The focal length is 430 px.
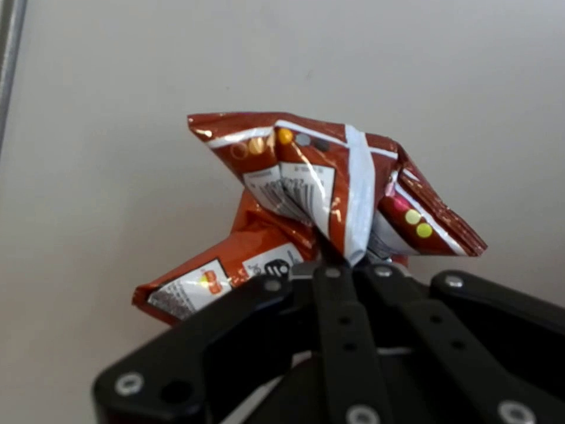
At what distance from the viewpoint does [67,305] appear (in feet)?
0.767

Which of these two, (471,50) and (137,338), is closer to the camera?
(471,50)

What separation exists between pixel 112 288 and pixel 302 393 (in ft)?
0.585

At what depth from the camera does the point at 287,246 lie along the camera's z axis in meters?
0.156

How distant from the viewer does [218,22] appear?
0.189 meters

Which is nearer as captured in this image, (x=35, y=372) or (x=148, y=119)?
(x=148, y=119)

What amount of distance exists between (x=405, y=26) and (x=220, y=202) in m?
0.121

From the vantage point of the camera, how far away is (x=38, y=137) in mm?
199

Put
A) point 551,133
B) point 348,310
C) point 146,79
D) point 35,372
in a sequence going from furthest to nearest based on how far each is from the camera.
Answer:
1. point 35,372
2. point 551,133
3. point 146,79
4. point 348,310

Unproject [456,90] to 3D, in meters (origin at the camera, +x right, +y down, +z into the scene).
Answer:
(0.084, -0.058, 0.213)

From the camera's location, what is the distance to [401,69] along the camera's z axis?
8.10 inches

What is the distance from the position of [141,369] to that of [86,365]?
0.194 meters

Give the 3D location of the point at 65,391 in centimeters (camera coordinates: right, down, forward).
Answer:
(-13.2, 10.9, 25.4)

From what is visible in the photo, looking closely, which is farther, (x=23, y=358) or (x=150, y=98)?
(x=23, y=358)

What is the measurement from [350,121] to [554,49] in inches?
3.99

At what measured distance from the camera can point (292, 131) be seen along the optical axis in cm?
14.0

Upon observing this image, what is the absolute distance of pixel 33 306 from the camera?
232 mm

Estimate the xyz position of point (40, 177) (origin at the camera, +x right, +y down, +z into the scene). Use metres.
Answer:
(-0.121, -0.017, 0.207)

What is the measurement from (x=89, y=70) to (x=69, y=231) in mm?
83

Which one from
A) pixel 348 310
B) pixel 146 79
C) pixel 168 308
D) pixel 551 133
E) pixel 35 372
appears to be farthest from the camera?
pixel 35 372

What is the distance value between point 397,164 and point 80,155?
0.149m

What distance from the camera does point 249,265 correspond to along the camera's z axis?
15.3 cm

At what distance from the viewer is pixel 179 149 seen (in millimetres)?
208
